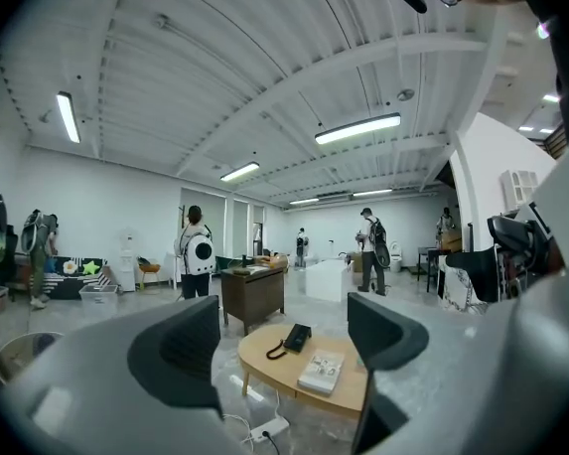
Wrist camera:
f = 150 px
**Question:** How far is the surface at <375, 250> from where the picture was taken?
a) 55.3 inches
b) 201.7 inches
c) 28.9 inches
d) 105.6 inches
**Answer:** d) 105.6 inches

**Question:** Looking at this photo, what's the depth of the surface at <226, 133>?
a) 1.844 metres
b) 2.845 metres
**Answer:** a) 1.844 metres

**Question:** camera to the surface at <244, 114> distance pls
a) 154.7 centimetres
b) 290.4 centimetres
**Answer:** a) 154.7 centimetres

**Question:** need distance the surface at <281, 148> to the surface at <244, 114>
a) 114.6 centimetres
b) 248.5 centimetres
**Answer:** a) 114.6 centimetres

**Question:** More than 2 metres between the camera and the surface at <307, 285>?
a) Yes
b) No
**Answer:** a) Yes

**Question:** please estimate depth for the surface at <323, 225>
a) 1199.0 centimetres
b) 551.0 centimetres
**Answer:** b) 551.0 centimetres

